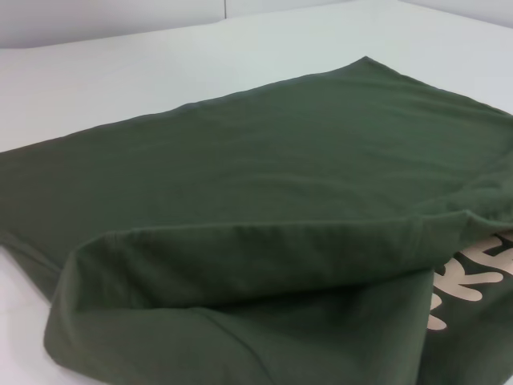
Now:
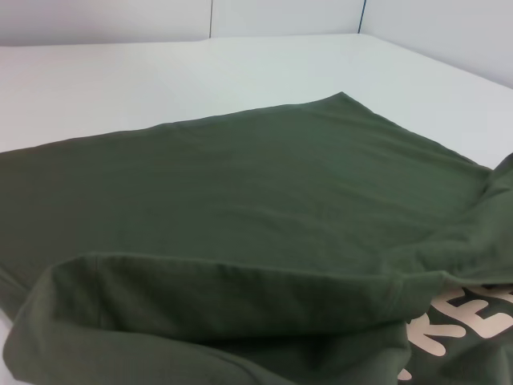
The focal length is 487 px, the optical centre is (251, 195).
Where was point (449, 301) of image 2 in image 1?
[485, 251]
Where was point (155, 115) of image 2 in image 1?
[178, 96]
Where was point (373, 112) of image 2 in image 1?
[400, 73]
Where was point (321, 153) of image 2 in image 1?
[346, 118]
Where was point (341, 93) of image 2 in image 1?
[365, 57]
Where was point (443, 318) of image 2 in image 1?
[479, 268]
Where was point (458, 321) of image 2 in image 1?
[494, 268]
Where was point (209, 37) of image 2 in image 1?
[224, 18]
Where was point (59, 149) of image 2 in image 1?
[88, 137]
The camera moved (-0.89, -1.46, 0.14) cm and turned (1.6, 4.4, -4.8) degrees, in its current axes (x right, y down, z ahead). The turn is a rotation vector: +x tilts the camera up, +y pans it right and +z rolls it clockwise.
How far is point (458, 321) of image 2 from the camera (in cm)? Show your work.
Same point in image 1: (494, 268)
Lens distortion: small
Without the rotation = (494, 268) rotated by (-1.6, -4.4, 4.8) degrees = (443, 297)
Shift in y = 297 - 321 = -24 px
Pixels from centre = 297 - 195 = 102 px
Depth = (focal length * move down - pixels from centre * move ahead) / shift = (487 * (-1.46) - 102 * 0.14) / (-24) = (-711.02 - 14.28) / (-24) = -725.3 / (-24) = 30.2 cm
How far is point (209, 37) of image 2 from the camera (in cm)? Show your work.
Same point in image 1: (224, 18)
Lens distortion: small
Without the rotation = (224, 18) rotated by (-1.6, -4.4, 4.8) degrees = (201, 29)
Shift in x = 201 - 209 = -8 px, too small to triangulate
Depth: about 87.8 cm
